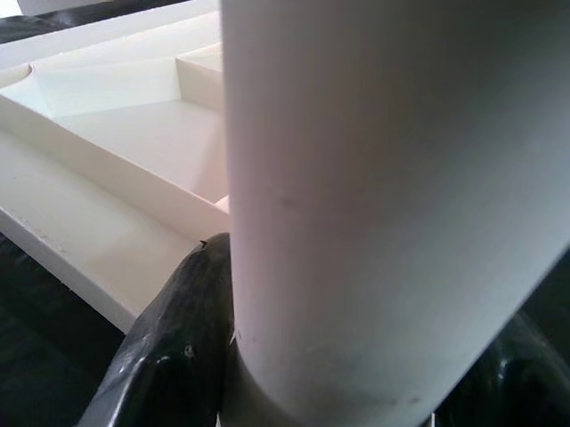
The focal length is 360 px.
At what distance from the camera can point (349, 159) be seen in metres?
0.05

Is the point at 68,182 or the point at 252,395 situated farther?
the point at 68,182

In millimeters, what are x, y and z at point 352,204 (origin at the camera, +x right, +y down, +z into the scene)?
(9, -1, 51)

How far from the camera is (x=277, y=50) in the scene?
4.6 cm

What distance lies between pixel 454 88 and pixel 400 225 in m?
0.02

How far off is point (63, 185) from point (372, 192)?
0.16 m

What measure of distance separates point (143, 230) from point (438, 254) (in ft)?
0.39

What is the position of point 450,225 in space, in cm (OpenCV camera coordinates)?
(2.3, 0.2, 5.1)

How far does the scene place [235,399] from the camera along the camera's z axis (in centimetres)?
6.6

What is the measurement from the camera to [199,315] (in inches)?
2.42

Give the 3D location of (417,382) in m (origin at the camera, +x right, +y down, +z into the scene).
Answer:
(0.020, 0.027, 0.056)

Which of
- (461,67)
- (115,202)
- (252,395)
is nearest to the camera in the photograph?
(461,67)

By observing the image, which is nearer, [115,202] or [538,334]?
[538,334]

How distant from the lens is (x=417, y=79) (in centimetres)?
4.2

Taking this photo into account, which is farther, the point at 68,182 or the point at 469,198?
the point at 68,182

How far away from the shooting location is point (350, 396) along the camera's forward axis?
55mm

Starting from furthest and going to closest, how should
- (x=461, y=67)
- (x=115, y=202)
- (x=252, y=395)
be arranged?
1. (x=115, y=202)
2. (x=252, y=395)
3. (x=461, y=67)

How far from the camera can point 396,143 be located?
4.6 centimetres

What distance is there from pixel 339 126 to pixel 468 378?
0.04 meters

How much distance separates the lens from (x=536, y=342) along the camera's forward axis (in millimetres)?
58

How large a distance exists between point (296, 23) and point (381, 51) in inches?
0.43

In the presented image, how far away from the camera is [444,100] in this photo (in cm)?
4.3

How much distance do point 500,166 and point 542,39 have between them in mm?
15
